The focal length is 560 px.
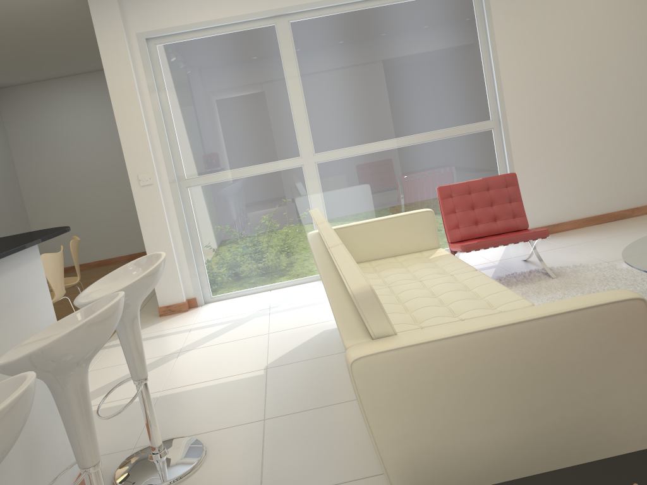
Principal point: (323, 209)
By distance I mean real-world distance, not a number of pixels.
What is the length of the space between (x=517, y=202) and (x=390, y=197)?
1330mm

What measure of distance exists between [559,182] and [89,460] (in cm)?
517

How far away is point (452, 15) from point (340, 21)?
3.68ft

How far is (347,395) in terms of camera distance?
3087 millimetres

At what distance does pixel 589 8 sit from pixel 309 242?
396 centimetres

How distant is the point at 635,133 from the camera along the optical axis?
5.78 meters

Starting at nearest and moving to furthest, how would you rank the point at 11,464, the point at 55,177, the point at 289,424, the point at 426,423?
the point at 426,423 < the point at 11,464 < the point at 289,424 < the point at 55,177

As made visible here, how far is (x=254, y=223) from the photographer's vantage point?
5.63 metres

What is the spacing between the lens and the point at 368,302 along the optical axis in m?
1.80

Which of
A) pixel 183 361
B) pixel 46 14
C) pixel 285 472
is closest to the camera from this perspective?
pixel 285 472

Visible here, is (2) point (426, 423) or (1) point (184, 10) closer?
(2) point (426, 423)

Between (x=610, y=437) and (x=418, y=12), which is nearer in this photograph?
(x=610, y=437)

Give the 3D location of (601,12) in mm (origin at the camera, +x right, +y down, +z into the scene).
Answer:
(2794, -1981, 5616)

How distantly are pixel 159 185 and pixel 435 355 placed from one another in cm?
420

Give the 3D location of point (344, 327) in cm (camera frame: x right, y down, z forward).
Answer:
(8, 42, 198)

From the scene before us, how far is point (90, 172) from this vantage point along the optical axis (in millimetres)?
9358

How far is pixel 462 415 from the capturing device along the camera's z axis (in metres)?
1.75

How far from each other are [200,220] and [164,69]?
1.50 metres

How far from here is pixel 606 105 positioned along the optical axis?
18.8ft

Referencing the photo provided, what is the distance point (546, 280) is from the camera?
4.38m

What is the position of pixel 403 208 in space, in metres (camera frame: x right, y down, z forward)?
(0.82, -0.01, 5.73)

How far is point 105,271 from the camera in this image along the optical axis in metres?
8.87

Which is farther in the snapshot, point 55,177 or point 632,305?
point 55,177
